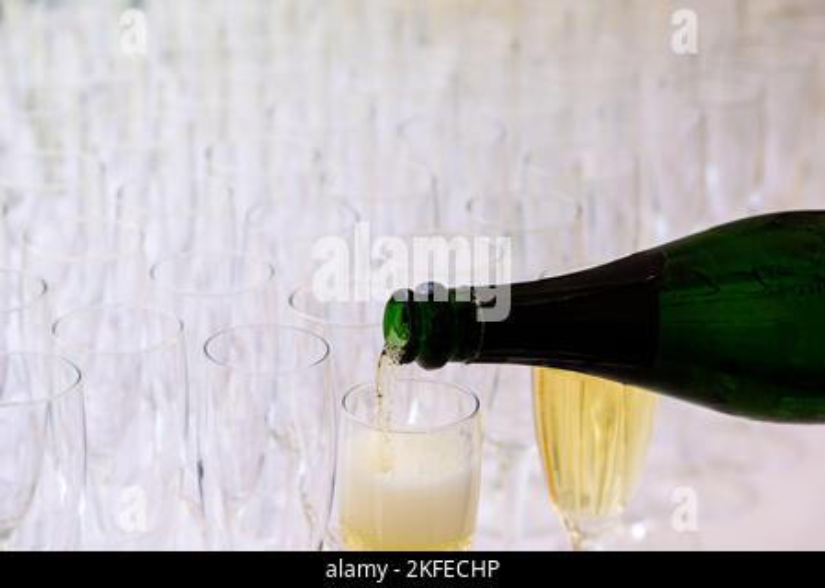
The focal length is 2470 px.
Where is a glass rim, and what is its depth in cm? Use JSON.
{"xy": [414, 429], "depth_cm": 93.4}
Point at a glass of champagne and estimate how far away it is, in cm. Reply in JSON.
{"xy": [590, 447], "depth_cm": 106.0}
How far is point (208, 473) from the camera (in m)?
0.944
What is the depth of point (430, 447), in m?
0.935
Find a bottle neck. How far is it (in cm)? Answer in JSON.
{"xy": [539, 320], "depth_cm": 99.3}
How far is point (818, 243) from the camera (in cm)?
107.5
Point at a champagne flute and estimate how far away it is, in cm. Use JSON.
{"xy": [129, 419], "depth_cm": 97.2}
